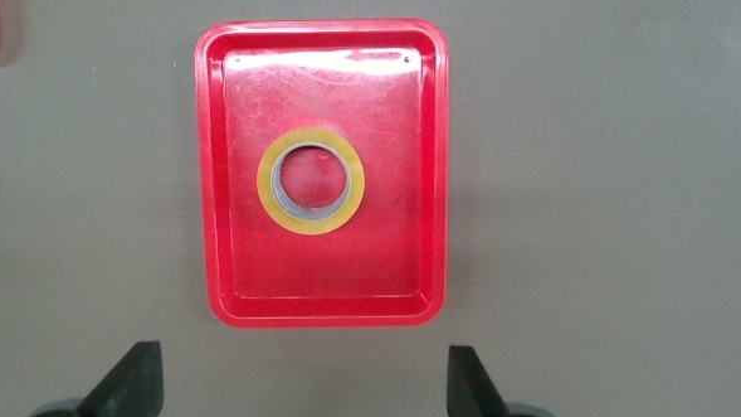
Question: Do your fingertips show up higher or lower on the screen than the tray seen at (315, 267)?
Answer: In the picture, the fingertips appear lower than the tray seen at (315, 267).

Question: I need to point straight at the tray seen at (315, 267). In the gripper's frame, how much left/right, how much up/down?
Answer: Go 2 centimeters left and 9 centimeters down.

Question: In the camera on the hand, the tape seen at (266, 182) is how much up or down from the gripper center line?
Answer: It's 2 centimeters up.

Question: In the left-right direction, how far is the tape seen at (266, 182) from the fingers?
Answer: Something like 6 centimeters left.

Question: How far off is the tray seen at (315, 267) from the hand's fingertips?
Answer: Around 40 centimeters to the tray seen at (315, 267).

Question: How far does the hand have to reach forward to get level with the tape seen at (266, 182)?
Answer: The tape seen at (266, 182) is 34 centimeters ahead.

